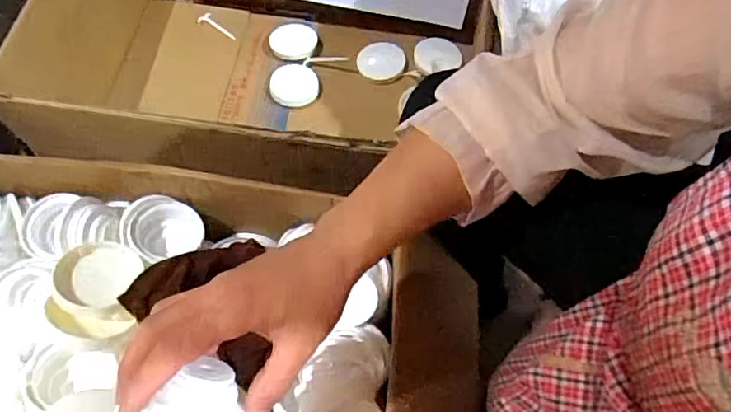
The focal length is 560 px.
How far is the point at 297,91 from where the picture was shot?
1.050 meters

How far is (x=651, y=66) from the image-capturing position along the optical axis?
0.317 metres

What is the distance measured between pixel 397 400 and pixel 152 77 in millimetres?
930

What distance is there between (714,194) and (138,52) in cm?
110.2

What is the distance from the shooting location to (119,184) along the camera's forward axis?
0.639 m

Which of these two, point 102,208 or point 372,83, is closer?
point 102,208

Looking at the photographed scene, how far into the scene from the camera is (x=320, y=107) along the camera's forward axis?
3.445 feet

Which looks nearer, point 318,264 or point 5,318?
point 318,264

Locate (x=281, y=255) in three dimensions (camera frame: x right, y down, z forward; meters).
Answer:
(-0.053, 0.031, 0.351)

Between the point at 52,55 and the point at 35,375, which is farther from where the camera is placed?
the point at 52,55

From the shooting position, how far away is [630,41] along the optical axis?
1.051 ft

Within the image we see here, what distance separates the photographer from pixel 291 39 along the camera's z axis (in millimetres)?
1094

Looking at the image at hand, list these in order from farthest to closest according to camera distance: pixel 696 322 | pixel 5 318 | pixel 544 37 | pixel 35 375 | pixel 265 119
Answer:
1. pixel 265 119
2. pixel 5 318
3. pixel 35 375
4. pixel 544 37
5. pixel 696 322

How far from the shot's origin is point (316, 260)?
0.351 metres

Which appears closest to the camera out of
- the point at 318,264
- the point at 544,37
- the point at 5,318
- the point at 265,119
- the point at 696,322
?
the point at 696,322

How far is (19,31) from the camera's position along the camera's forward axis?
1014 millimetres

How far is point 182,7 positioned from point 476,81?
0.898 m

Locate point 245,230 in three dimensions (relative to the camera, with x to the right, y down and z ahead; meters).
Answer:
(-0.155, 0.031, 0.719)

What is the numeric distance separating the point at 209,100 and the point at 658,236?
105.6cm

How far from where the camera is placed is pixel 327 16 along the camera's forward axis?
1102 mm

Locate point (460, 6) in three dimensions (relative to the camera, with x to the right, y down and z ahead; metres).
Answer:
(0.175, -0.370, 1.036)

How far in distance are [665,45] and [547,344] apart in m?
0.318

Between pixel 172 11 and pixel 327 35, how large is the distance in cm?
31.4
